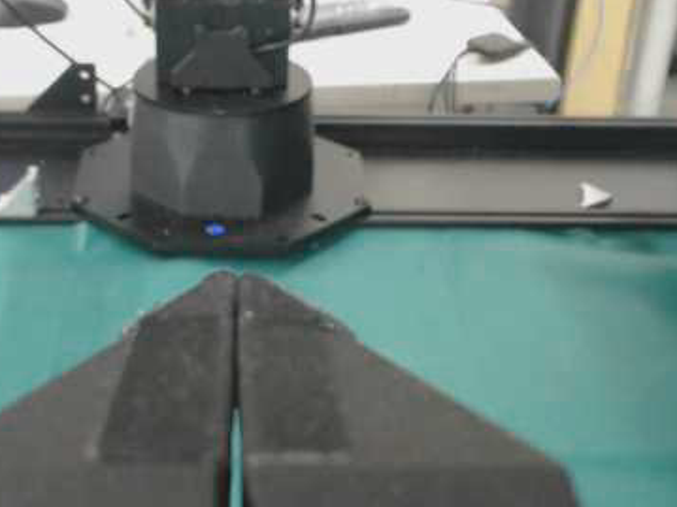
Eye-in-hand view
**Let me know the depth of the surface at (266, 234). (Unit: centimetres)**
77.6

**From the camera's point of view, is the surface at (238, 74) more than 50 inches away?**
no

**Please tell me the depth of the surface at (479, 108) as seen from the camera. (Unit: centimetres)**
118.4

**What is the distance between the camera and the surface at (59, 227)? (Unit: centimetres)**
79.9

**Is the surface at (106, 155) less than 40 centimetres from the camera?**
no

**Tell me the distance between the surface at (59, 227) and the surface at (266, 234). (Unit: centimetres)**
14.1

